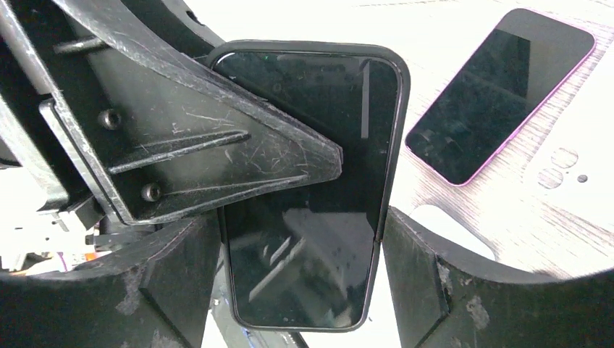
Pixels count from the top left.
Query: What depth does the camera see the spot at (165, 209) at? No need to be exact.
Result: 12 centimetres or so.
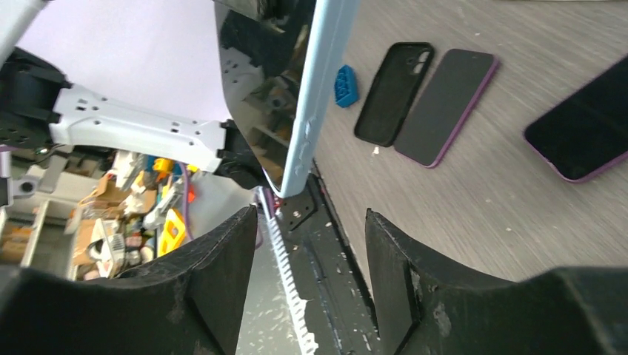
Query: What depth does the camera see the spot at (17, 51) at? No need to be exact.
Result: 34 centimetres or so.
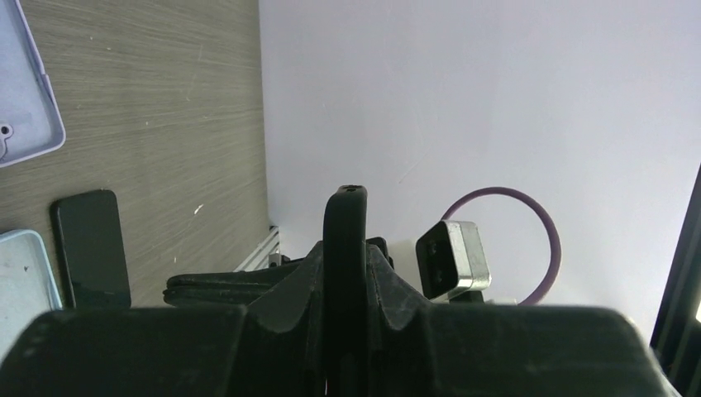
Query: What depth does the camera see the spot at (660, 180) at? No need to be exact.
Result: 75 centimetres or so.
